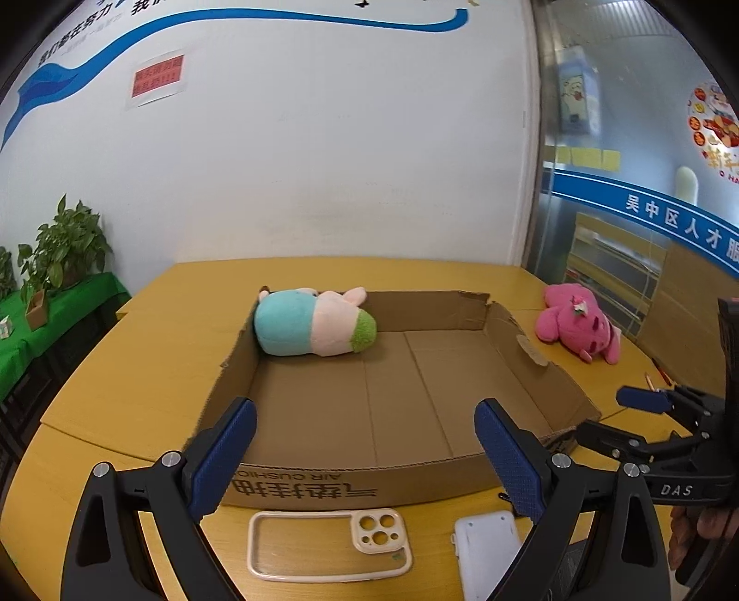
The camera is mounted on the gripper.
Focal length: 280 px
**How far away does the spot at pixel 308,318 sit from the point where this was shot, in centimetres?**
roughly 40.7 centimetres

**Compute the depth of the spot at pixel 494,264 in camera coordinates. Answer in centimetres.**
roughly 103.8 centimetres

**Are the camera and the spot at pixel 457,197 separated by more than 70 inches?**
no

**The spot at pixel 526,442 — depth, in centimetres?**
roughly 7.7 centimetres

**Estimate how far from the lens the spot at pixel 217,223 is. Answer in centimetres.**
roughly 84.8 centimetres

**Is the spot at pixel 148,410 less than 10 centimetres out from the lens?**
no

